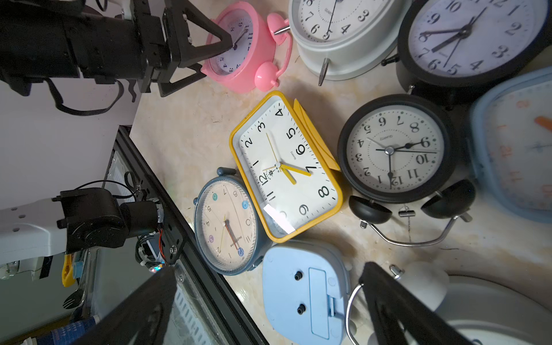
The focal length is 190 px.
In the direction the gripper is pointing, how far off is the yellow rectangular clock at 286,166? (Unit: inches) 5.4
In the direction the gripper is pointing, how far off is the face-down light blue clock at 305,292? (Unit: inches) 2.3
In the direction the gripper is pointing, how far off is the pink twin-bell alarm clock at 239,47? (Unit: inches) 9.8
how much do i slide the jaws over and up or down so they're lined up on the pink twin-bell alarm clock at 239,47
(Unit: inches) left by 1.7; up by 4.1
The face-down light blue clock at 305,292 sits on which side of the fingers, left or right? right
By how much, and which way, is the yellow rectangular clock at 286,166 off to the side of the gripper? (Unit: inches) right by 0.7
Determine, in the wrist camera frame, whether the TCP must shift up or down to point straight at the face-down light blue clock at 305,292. down
